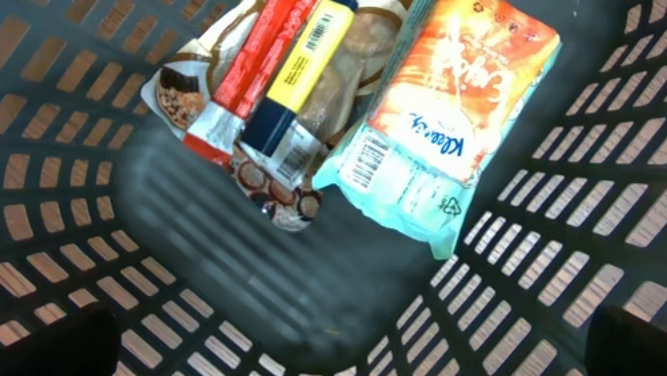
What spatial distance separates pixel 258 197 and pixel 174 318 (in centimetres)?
9.3

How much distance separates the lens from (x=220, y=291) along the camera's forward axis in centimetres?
33.4

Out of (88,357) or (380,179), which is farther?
(380,179)

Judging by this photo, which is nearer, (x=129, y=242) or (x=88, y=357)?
(x=88, y=357)

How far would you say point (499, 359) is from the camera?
182mm

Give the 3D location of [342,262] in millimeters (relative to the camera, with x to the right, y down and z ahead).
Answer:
(7, 56, 334)

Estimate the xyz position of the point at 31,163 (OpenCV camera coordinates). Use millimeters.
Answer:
(-173, -14, 256)

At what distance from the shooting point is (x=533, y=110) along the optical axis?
0.310m

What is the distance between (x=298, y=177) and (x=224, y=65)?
91mm

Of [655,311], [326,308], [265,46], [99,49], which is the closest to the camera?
[655,311]

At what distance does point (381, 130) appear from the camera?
0.628 ft

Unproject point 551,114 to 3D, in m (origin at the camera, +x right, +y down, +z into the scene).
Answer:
(0.153, -0.051, 0.302)

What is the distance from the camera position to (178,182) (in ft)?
1.111

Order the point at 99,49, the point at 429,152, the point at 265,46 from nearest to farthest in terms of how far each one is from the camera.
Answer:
the point at 429,152
the point at 99,49
the point at 265,46

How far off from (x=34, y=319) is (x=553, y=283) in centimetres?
23.9

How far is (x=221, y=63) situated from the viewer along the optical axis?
0.299 m

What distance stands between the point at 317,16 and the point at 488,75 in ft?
0.455

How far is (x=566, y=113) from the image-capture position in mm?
291

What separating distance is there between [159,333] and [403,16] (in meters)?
0.245

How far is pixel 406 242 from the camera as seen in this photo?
326 mm

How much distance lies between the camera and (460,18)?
0.179m

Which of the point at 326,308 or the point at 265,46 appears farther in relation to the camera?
the point at 326,308

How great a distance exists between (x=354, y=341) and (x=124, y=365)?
0.517 ft
